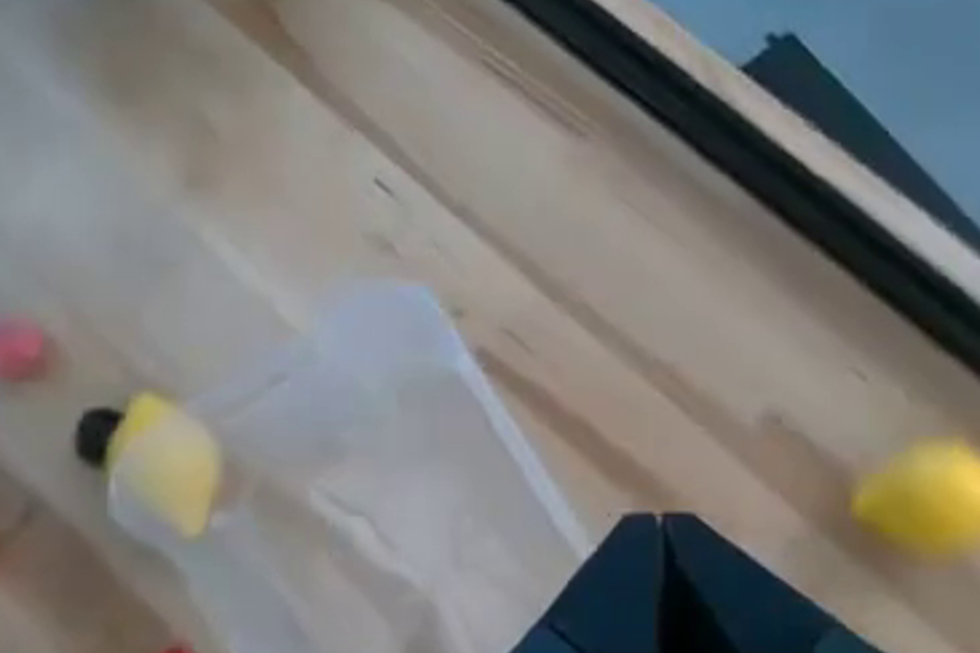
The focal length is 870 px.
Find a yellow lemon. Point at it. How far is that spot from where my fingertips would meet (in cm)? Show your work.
Where the fingertips would meet: at (668, 547), depth ≈ 10.9 cm
Yellow lemon: at (938, 504), depth ≈ 34.5 cm
Ahead = object depth - fingertip depth = 34.5 - 10.9 = 23.6 cm
Right of the fingertips ≈ 13.0 cm
Down from the fingertips ≈ 2.4 cm
Straight-line distance = √(ahead² + right² + down²) = √(23.6² + 13.0² + 2.4²) = 27.1 cm
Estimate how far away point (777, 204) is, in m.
0.403
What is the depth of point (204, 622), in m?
0.384
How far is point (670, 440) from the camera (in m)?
0.392
